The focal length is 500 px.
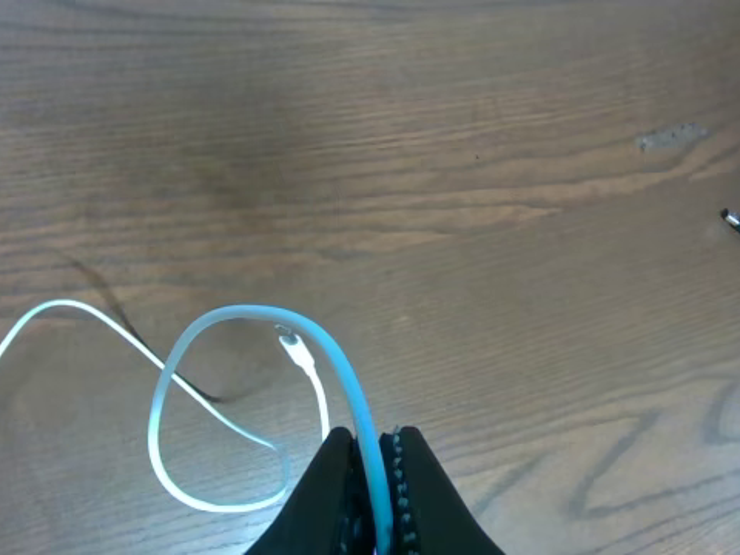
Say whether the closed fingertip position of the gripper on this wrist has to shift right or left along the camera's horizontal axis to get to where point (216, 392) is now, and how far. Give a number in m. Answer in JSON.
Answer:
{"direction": "left", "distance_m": 0.103}

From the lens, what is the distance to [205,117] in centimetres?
37.1

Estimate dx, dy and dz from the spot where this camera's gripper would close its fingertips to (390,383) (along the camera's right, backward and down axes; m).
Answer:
(0.015, -0.267, 0.042)

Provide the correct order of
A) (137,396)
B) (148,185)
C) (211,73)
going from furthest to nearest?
(211,73) → (148,185) → (137,396)

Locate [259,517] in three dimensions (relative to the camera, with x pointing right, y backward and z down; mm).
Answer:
(-72, -328, 157)

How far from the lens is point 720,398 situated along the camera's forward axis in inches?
16.45

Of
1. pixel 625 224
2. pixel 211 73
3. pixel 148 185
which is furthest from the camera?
pixel 625 224

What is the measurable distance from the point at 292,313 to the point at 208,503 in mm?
134

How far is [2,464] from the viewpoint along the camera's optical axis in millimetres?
304

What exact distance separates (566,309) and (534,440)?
10.7 centimetres

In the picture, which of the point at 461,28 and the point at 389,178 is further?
the point at 461,28

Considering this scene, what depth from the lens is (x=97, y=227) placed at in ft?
1.117

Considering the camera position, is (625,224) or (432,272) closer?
(432,272)

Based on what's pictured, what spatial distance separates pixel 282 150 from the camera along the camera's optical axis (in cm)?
37.9

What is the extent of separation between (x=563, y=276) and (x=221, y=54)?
1.056ft

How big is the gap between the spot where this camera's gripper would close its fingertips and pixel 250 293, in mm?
273

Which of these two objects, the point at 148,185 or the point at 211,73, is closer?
the point at 148,185

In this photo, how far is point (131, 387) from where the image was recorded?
32.7 centimetres

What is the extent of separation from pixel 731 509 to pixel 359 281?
356mm

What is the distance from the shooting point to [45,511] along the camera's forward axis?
0.304 metres

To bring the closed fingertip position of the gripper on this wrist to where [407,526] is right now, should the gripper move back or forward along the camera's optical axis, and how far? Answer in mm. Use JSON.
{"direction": "back", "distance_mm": 32}

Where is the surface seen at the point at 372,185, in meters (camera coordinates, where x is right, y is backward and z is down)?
(0.002, -0.388, -0.071)

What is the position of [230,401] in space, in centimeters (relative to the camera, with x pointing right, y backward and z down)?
(-9.4, -33.7, 8.3)

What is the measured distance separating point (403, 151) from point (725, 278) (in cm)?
31.2

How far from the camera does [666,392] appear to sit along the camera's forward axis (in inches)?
16.07

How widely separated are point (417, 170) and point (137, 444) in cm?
27.9

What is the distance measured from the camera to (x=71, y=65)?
358 millimetres
